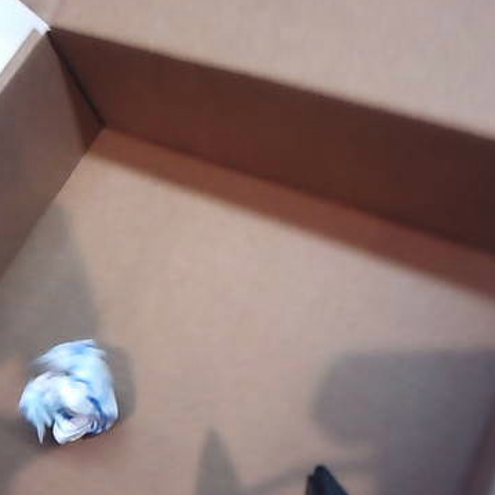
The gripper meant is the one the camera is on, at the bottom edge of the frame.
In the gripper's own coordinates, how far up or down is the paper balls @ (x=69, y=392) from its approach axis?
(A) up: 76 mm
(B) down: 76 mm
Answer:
(B) down: 76 mm
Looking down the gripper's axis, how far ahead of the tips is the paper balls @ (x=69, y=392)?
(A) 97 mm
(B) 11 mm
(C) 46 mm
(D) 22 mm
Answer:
(A) 97 mm
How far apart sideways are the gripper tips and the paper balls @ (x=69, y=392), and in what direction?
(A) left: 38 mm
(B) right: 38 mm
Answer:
(A) left: 38 mm
